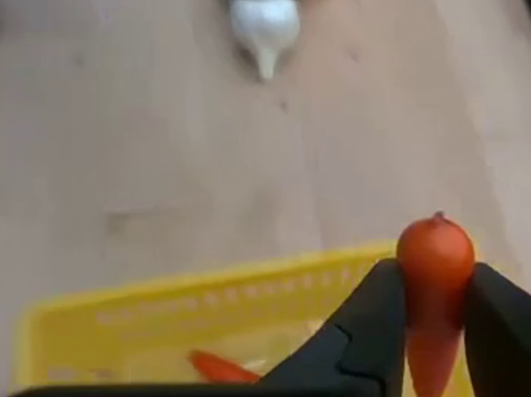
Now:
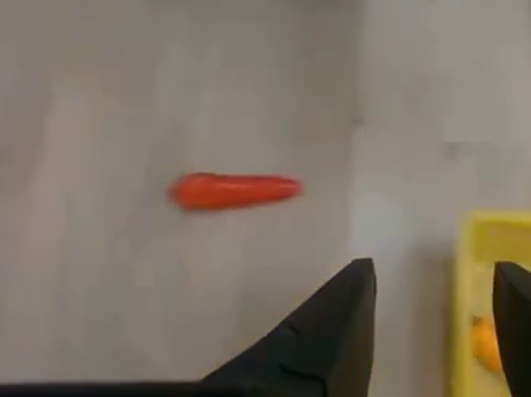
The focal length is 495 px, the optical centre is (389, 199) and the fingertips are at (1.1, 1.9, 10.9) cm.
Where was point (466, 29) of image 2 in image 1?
[122, 84]
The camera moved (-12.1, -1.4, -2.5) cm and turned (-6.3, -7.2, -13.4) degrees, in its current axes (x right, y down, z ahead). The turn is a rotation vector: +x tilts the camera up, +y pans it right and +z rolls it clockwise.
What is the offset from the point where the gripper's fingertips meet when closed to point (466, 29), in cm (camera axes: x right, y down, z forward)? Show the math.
Match in image 1: (122, 84)
Lens distortion: small
Without the rotation = (122, 84) rotated by (6.3, 7.2, 13.4) degrees = (228, -18)
Parallax in x = 228 - 466 = -238 px
Pixels from centre = 228 - 389 = -161 px
Depth = (focal length * move right - pixels from centre * move ahead) / parallax = (495 * (-12.1) - (-161) * (-2.5)) / (-238) = (-5989.5 - 402.5) / (-238) = -6392 / (-238) = 26.9 cm
Right of the camera = (x - centre x) * depth / focal length = (466 - 389) * 26.9 / 495 = 4.2 cm
Down from the camera = (y - centre y) * depth / focal length = (29 - 199) * 26.9 / 495 = -9.2 cm
Offset = (right, down, depth) - fingertips = (4.2, -9.2, 26.9) - (1.1, 1.9, 10.9) = (3.1, -11.1, 16.0) cm
Would closing now pinch that exact spot? no
